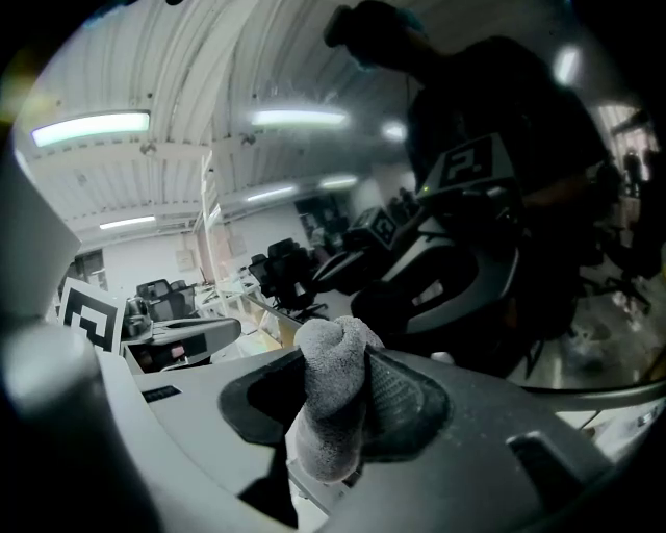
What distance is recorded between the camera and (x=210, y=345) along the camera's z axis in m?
0.131

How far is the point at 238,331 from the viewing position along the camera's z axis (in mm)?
172

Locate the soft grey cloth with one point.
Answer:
[332, 406]
